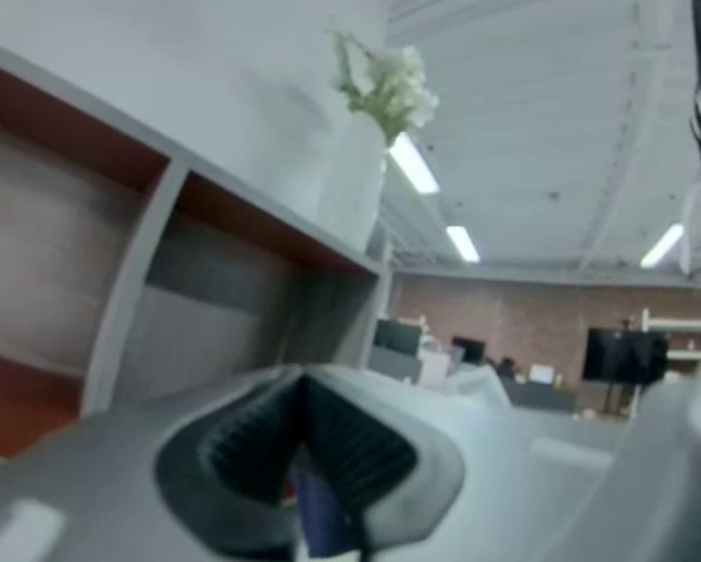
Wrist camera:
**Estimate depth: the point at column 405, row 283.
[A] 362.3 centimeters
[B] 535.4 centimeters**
[B]

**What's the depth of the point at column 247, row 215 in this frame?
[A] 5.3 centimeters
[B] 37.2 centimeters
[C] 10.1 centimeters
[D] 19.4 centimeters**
[D]

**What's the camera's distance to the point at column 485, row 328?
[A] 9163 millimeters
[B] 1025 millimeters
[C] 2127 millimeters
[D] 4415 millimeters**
[D]

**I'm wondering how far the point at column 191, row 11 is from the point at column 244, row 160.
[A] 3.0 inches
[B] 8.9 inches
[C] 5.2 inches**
[B]

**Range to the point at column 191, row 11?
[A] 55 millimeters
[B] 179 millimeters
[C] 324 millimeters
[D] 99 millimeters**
[B]

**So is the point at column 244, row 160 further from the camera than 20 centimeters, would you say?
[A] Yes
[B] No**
[A]

